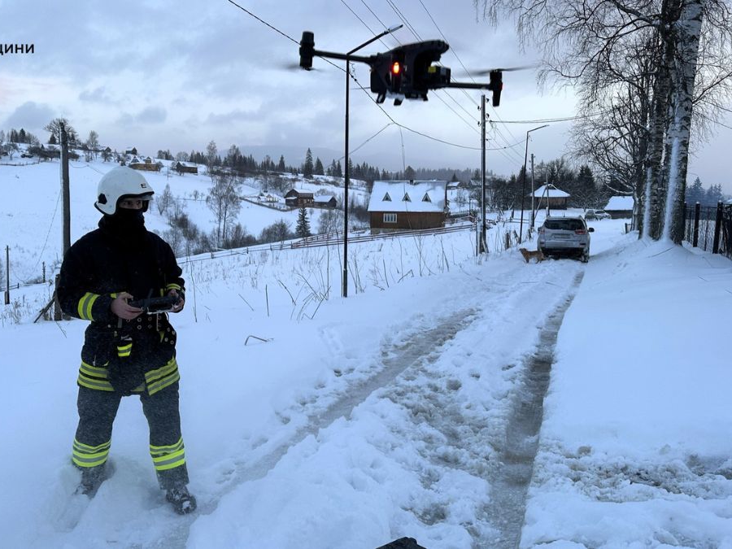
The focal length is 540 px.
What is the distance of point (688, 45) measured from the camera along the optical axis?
1372cm

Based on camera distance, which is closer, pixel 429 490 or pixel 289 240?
pixel 429 490

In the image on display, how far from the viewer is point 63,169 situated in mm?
12511

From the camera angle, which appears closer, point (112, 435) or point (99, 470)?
point (99, 470)

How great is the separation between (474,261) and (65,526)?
51.5 ft

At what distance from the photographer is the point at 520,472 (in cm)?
376

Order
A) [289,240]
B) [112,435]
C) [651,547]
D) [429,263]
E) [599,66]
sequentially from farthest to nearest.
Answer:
[289,240] > [429,263] > [599,66] > [112,435] > [651,547]

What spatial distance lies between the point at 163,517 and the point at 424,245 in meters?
27.9

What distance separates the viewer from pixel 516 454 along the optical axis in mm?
4035

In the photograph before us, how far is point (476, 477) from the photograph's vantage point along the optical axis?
3.67 meters

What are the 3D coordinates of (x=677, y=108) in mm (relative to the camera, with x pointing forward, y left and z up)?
(14322, -8086, 4308)

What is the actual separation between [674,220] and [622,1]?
19.6ft

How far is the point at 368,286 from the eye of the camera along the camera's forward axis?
13065 millimetres

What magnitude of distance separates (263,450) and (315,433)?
1.54 feet

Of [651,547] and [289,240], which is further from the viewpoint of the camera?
[289,240]

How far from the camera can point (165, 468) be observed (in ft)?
10.5

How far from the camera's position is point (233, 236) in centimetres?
7202

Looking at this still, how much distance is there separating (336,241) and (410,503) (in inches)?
1697

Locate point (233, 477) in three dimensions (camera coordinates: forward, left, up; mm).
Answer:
(3643, 906, -1379)

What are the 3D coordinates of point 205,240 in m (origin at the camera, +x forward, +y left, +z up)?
(66.99, 20.17, 4.28)

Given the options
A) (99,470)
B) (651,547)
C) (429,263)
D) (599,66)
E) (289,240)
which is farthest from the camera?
(289,240)

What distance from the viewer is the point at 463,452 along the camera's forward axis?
159 inches

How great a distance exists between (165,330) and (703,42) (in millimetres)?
16200
